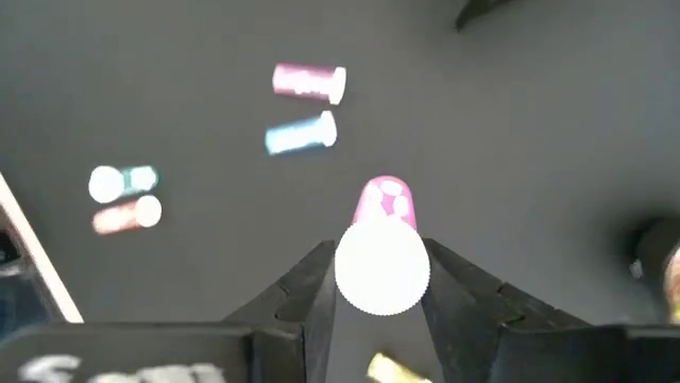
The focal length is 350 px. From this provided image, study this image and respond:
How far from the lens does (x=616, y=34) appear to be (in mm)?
298

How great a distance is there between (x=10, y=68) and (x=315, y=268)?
47.0cm

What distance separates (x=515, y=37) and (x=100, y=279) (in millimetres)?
502

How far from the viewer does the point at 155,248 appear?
0.377 meters

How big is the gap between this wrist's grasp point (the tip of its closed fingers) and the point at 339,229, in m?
0.243

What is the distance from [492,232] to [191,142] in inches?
12.45

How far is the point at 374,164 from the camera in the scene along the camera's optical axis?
1.111ft

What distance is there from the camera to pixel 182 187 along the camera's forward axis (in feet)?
1.188

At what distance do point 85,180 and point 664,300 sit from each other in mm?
554

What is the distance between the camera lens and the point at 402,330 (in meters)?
0.361

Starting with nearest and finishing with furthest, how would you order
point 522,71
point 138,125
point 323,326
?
point 323,326 → point 522,71 → point 138,125

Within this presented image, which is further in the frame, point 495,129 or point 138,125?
point 138,125

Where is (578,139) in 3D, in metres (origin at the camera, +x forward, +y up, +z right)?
(0.314, 0.049, 0.219)

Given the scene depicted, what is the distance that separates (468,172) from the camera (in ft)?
1.080

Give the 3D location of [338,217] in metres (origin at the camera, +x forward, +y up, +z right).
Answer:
(0.350, -0.024, -0.003)

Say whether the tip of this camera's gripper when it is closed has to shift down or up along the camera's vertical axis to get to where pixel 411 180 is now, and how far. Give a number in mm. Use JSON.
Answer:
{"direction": "up", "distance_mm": 31}

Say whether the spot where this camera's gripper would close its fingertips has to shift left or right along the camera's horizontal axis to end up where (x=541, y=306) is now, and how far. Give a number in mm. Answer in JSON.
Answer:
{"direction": "right", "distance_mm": 26}

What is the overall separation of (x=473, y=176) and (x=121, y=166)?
0.365 meters

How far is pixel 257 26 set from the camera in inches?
12.93

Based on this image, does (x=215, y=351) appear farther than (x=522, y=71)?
No

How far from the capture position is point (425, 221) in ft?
1.118

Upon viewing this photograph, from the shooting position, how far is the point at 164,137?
356 mm

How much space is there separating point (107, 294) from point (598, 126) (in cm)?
54.1

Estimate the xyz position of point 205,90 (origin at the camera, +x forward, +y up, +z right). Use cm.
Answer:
(34.3, 10.3, -13.6)

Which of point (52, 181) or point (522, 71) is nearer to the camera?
point (522, 71)

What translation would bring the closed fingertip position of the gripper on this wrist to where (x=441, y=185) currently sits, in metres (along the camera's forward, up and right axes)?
(0.225, 0.026, 0.087)

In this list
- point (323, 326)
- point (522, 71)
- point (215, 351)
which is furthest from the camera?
point (522, 71)
